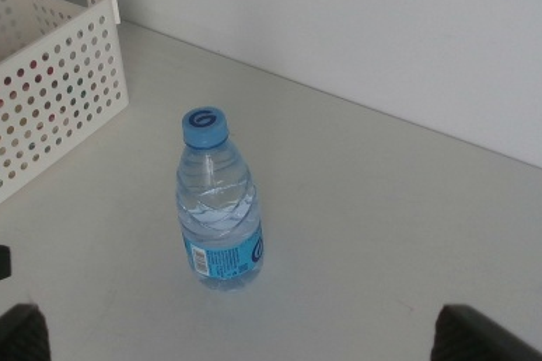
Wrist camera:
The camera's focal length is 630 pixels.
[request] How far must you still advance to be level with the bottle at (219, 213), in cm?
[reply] ~32.2 cm
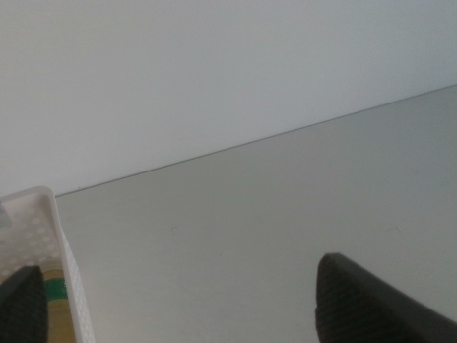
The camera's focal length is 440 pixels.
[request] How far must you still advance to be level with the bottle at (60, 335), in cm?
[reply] ~27.1 cm
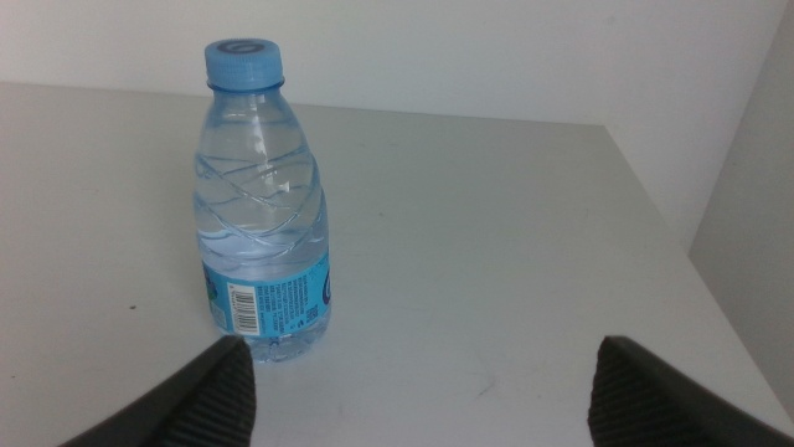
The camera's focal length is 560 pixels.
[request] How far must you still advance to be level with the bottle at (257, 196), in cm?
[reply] ~13.9 cm
